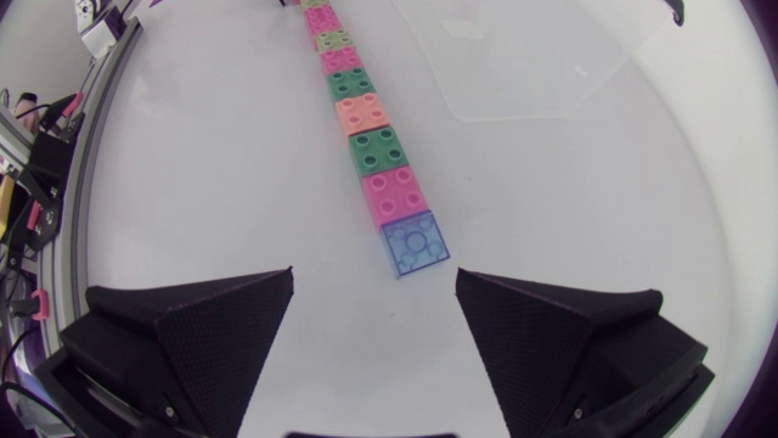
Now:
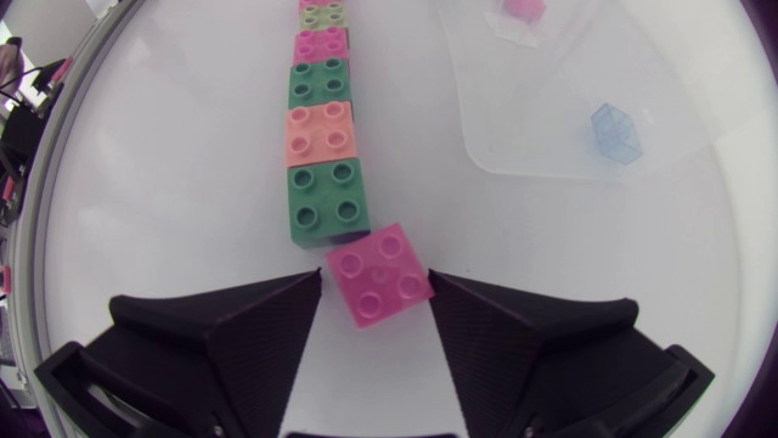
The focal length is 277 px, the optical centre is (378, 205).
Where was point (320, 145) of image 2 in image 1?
[367, 118]
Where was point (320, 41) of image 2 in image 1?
[342, 57]
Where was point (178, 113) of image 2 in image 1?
[231, 121]
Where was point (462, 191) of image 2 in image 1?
[456, 136]
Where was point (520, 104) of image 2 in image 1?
[479, 80]
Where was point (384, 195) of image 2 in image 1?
[409, 146]
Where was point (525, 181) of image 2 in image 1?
[493, 125]
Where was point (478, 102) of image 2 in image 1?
[451, 84]
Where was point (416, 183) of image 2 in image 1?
[426, 136]
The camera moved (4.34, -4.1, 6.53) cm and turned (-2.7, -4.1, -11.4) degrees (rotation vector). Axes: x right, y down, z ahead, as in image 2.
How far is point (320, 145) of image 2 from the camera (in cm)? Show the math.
In image 1: (367, 118)
Lens distortion: small
Corrected for the turn = (367, 118) rotated by (2.7, 4.1, 11.4) degrees = (406, 105)
Disparity in x = 406 - 320 = 86 px
Pixels from centre = 406 - 378 = 28 px
Depth = (focal length × move right - pixels from centre × move ahead) / disparity = (277 × 4.34 - 28 × 6.53) / 86 = (1202.18 - 182.84) / 86 = 1019.34 / 86 = 11.9 cm
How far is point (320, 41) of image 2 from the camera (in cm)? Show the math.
In image 1: (342, 57)
Lens distortion: too large to triangulate
Depth ≈ 14.0 cm
